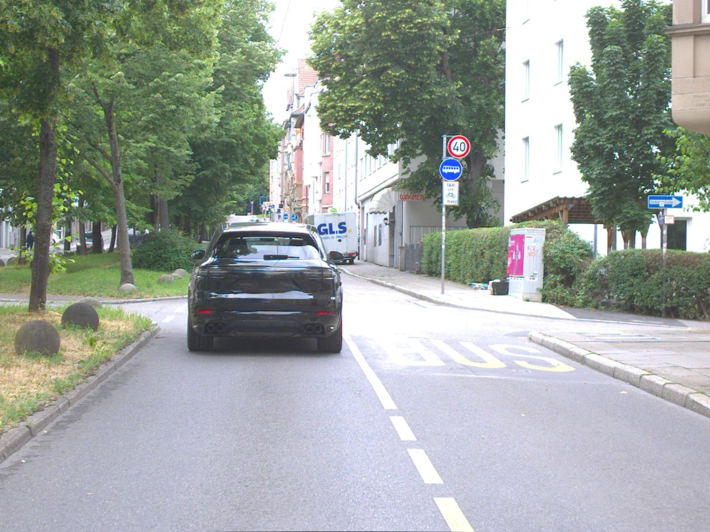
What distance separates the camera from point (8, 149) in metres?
37.5

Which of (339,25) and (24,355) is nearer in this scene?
(24,355)

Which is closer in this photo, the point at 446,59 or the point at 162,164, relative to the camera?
the point at 162,164

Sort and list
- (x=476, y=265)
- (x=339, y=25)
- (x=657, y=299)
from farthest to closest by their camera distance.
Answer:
(x=339, y=25)
(x=476, y=265)
(x=657, y=299)

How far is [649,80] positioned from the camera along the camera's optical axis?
121 ft

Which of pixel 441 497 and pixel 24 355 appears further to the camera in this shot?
pixel 24 355

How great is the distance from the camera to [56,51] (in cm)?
1871

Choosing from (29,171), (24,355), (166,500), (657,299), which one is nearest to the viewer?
(166,500)

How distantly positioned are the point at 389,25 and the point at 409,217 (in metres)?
13.5

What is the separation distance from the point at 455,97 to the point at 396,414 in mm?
47325

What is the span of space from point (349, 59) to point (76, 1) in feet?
132

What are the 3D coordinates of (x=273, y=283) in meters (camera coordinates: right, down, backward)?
(-0.97, 0.21, -18.22)

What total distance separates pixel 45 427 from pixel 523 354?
10.4 metres

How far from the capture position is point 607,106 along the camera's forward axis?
36932 millimetres

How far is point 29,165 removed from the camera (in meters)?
40.3

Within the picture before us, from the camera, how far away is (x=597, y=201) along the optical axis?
3982cm

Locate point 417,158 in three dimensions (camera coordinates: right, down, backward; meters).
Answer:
(2.53, -4.27, -61.09)

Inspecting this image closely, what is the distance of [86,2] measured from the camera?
19547mm

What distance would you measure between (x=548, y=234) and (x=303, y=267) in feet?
65.6

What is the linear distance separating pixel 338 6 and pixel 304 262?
143ft

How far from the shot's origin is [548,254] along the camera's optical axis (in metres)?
37.6

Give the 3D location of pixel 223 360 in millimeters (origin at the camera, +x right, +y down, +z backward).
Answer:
(-1579, 1122, -18221)

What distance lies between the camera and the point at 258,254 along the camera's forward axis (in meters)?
18.3
